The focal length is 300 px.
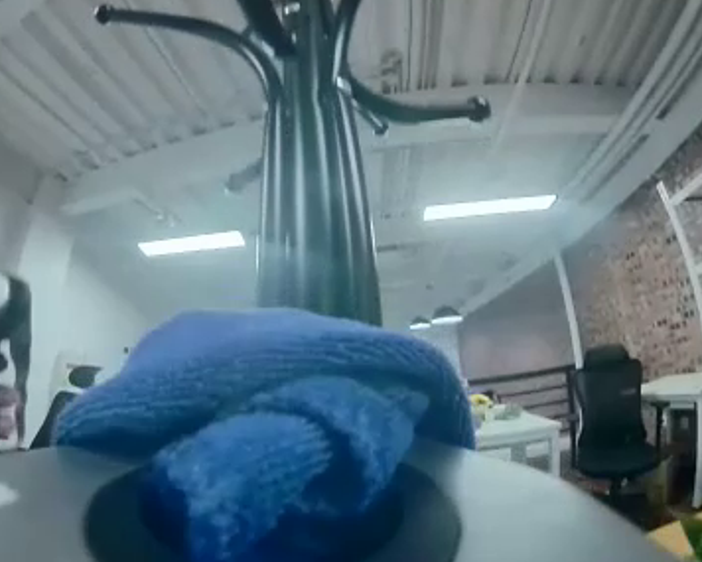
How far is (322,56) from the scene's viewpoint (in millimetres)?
158

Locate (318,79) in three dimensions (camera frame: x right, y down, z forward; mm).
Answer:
(-15, -117, 153)

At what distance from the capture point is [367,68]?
1.724 meters

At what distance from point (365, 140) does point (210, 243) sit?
1.741 meters

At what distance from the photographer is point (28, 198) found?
1.792m

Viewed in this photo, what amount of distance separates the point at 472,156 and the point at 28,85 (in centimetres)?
379.4

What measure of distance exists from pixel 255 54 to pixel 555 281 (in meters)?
4.576

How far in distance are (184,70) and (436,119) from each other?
6.884 ft

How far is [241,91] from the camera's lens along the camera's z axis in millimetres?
1741

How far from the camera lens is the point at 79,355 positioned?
8.368 ft

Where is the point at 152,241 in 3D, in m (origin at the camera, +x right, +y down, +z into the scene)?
(-1.979, -0.389, 2.550)

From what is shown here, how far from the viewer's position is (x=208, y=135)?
2042mm

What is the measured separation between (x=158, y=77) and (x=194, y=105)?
33.5 centimetres

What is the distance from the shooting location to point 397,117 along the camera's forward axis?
18.9 centimetres

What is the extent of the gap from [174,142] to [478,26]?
2.414 meters

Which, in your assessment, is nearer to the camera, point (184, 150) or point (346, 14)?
point (346, 14)

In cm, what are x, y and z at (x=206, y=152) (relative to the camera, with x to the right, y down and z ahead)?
(-110.2, -101.0, 200.9)

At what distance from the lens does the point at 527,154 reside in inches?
103.52

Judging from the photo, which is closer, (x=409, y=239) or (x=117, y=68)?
(x=117, y=68)

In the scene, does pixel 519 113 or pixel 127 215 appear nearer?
pixel 519 113

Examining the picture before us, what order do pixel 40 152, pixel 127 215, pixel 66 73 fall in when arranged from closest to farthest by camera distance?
pixel 66 73 < pixel 40 152 < pixel 127 215

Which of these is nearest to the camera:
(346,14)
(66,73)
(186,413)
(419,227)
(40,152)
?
(186,413)

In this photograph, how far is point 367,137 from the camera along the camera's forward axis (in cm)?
191.7
